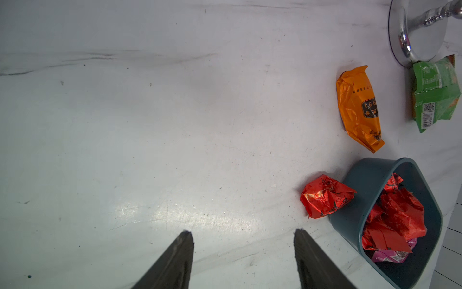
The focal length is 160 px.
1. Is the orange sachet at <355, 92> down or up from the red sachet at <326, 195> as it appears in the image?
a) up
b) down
a
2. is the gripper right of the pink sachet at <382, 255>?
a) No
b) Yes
a
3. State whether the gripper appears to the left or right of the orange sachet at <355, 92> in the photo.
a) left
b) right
a
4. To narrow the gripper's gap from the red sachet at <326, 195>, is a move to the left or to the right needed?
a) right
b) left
a
